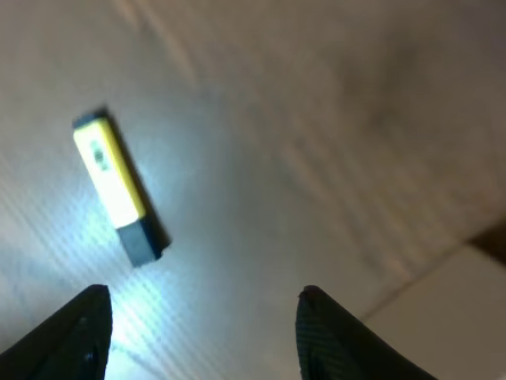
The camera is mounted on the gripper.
| TCP to the yellow highlighter at (97, 139) along tool axis (cm) | 18 |
| lateral correction for the yellow highlighter at (97, 139) | left |
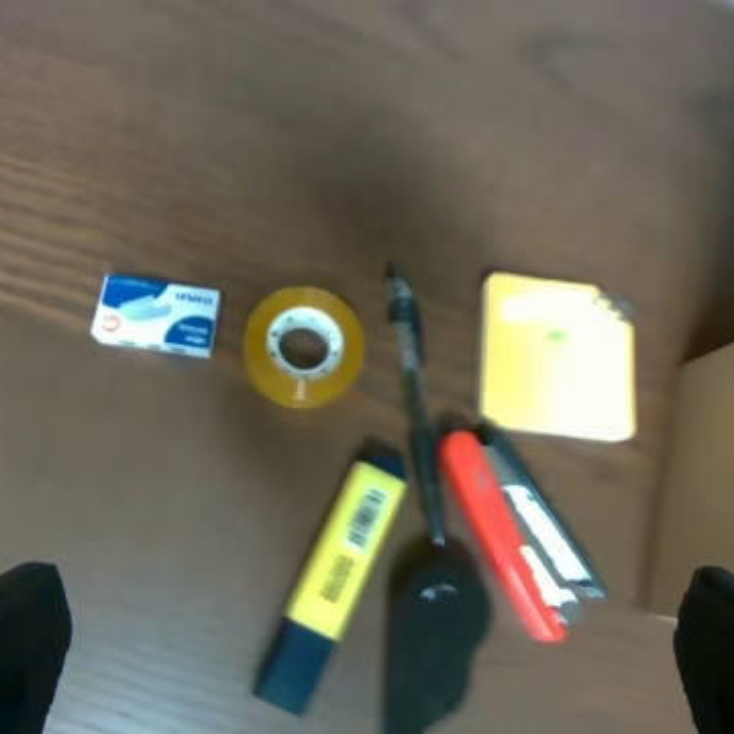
| TCP to the white eraser at (155, 315) along tool axis (cm) | 21 |
| lateral correction for the yellow tape roll at (302, 376) | left |
